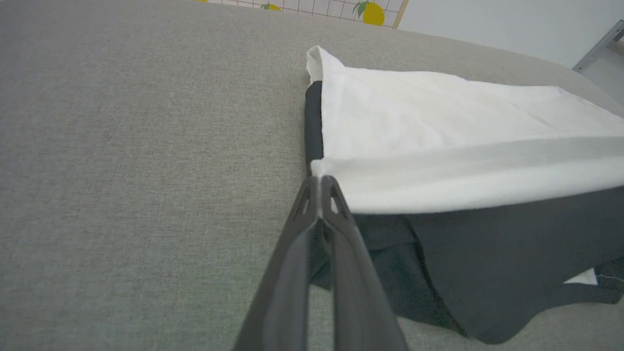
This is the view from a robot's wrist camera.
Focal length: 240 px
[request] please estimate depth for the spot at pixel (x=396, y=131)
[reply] 20.6 cm.
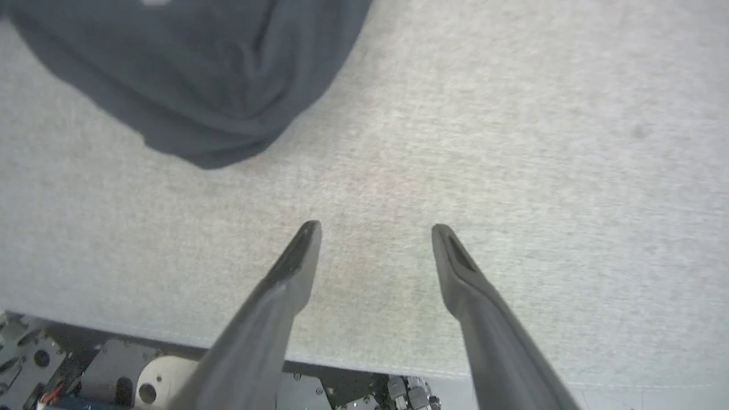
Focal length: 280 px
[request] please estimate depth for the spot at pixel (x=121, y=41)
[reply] 12.1 cm.
